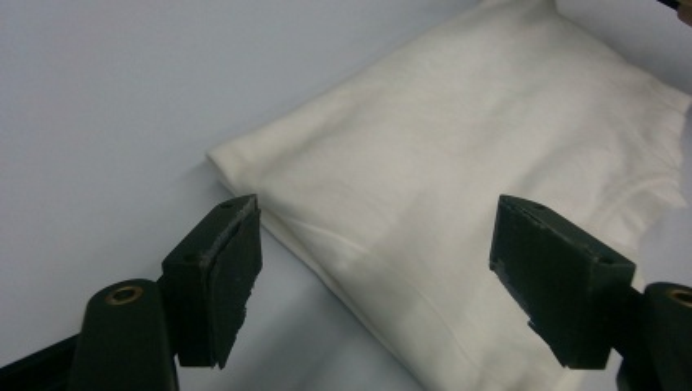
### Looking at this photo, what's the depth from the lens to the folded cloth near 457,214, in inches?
6.9 in

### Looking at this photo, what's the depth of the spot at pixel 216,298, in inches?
2.7 in

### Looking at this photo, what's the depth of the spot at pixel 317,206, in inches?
6.3 in

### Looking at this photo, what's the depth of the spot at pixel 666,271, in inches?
7.2 in

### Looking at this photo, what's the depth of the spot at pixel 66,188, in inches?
5.9 in

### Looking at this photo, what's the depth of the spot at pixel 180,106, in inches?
7.2 in

